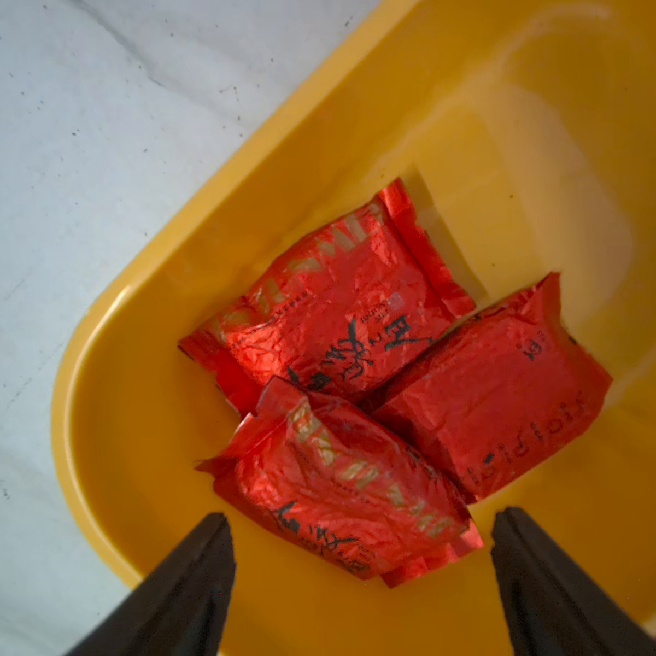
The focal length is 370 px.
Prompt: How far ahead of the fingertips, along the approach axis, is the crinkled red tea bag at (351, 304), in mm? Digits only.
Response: 58

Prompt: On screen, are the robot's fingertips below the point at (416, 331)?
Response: yes

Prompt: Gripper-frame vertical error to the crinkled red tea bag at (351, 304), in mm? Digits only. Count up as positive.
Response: 34

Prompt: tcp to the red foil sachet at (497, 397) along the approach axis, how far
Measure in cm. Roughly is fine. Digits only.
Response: 5

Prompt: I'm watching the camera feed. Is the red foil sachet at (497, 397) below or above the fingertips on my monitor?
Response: above

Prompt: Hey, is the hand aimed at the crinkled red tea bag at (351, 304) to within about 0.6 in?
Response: no

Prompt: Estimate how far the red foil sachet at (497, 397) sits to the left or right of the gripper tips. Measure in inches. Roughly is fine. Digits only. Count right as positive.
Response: 2

